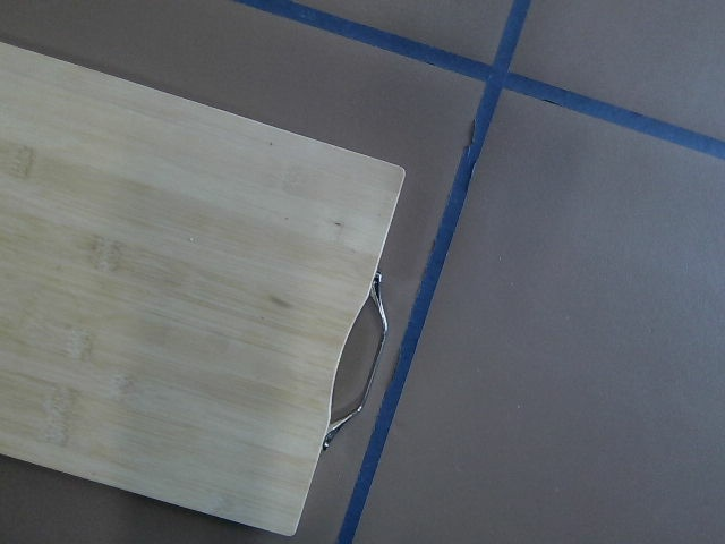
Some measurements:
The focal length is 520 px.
* **depth at the spot at pixel (606, 419) (mm):** 341
* **depth reading for the metal handle at (366, 368) (mm):** 334
